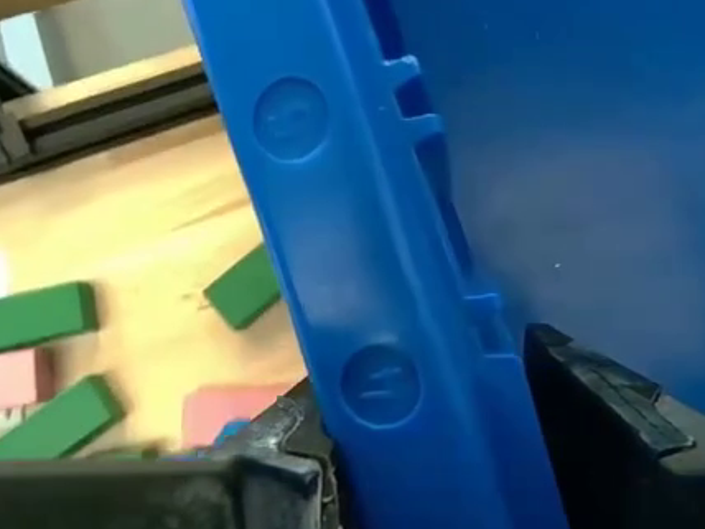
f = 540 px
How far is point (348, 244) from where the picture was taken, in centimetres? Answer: approx. 6.8 centimetres
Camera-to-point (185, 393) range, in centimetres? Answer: approx. 26.9 centimetres
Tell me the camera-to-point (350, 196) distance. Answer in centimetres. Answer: approx. 6.8 centimetres
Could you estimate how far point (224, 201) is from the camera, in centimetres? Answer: approx. 28.5 centimetres
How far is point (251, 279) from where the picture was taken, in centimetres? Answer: approx. 26.2 centimetres
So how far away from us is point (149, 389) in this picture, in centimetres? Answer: approx. 27.0 centimetres
